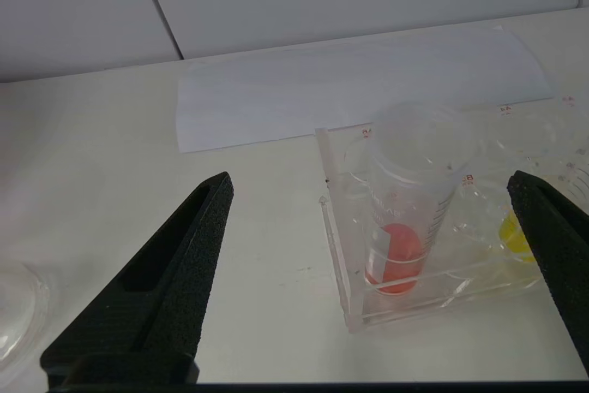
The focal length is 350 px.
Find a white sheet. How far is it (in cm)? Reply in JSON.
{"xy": [259, 97], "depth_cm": 28.6}
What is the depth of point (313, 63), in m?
0.308
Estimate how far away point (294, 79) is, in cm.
29.7
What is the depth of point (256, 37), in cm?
32.0
